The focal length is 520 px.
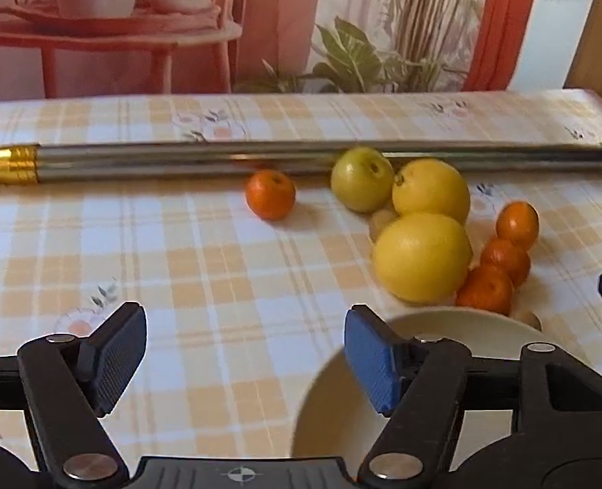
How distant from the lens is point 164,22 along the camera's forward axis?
25.97 inches

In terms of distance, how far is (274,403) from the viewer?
253mm

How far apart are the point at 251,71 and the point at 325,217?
462 mm

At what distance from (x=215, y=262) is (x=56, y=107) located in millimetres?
240

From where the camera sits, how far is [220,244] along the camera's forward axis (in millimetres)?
329

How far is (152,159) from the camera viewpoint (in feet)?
1.142

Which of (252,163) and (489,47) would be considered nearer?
(252,163)

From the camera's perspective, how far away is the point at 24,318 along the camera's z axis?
259 mm

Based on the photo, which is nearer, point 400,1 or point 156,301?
point 156,301

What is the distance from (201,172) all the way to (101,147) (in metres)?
0.074

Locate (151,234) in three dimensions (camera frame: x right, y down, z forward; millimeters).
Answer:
(-96, -6, 324)

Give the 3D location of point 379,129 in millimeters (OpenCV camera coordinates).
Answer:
(74, -105, 467)

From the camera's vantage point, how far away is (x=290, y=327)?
29.0cm

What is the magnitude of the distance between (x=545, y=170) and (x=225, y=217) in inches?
11.96

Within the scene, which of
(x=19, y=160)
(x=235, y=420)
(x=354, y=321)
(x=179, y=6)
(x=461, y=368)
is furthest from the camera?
(x=179, y=6)

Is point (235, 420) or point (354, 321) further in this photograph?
point (235, 420)

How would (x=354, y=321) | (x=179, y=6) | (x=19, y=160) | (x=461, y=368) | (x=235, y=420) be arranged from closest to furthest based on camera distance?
(x=461, y=368) → (x=354, y=321) → (x=235, y=420) → (x=19, y=160) → (x=179, y=6)

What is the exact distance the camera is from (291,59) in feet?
2.447

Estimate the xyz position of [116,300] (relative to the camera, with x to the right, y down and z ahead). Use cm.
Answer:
(-10.4, 3.4, 28.2)

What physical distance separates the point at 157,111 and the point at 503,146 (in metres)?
0.308

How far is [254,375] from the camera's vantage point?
0.865ft

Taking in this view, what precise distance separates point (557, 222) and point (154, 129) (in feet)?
1.146

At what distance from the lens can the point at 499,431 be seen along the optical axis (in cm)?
23.6
